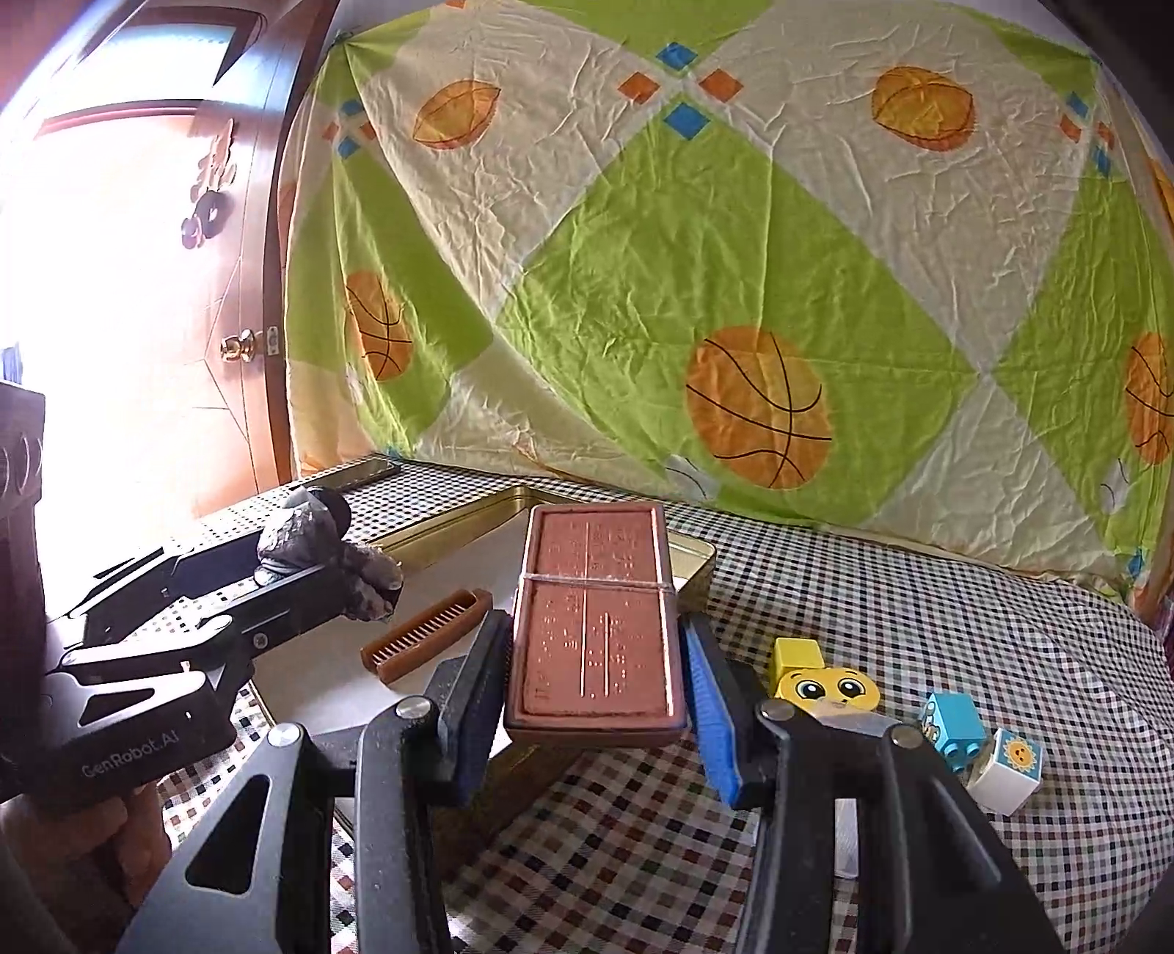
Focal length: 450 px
Operator: Would the flat brown box go between two walls 19 millimetres apart?
Robot: nope
Operator: Estimate the true distance between the blue block located at <949, 726> and the comb located at <425, 635>.
Robot: 311 millimetres
Operator: Which one is less deep in the scene, the yellow face block located at <825, 682> or the flat brown box?
Robot: the flat brown box
Operator: Depth check: which is nearer the camera, the blue block located at <949, 726> or the comb?
Robot: the blue block
Operator: What's the length of the vector from the yellow face block located at <825, 682> to the flat brown box located at <596, 624>?
Robot: 173 millimetres
